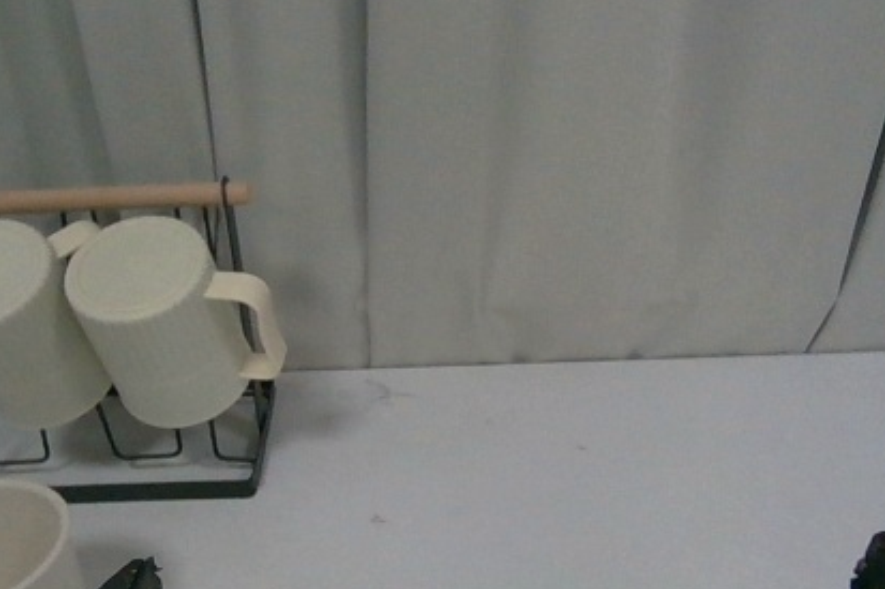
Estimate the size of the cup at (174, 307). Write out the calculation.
Real size ~ 11.5 cm
Endpoints: (126, 219), (228, 405)
Size in pixels = sqrt((228 - 126)**2 + (405 - 219)**2) = 212 px
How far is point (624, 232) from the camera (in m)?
0.58
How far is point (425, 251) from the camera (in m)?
0.58
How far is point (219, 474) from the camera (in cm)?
53.8
